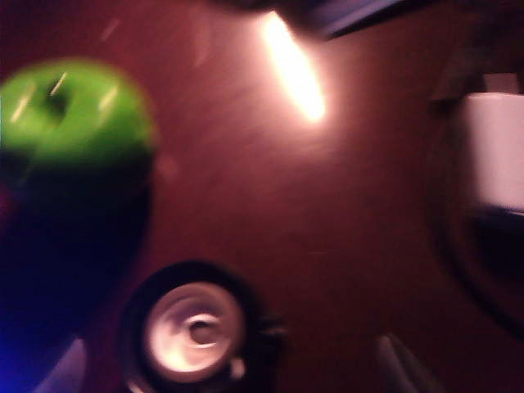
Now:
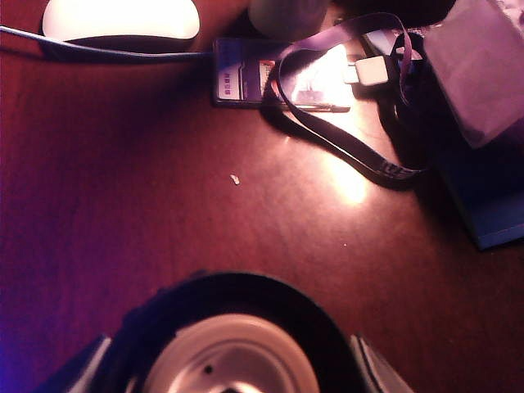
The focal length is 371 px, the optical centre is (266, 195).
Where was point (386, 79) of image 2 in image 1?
out of view
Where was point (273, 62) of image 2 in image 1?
out of view
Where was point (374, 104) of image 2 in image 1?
out of view
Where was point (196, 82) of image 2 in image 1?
out of view
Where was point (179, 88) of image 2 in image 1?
out of view
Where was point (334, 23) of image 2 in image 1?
out of view
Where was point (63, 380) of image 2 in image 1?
on the gripper
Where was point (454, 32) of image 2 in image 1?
out of view
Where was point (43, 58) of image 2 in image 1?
out of view
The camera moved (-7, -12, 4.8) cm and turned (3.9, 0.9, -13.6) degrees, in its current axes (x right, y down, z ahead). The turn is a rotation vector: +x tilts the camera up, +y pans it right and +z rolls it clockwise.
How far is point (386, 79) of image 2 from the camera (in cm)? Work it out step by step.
In image 1: out of view, so can't triangulate
Depth ≈ 28.9 cm
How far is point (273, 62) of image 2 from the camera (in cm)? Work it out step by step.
In image 1: out of view, so can't triangulate
Depth ≈ 29.0 cm
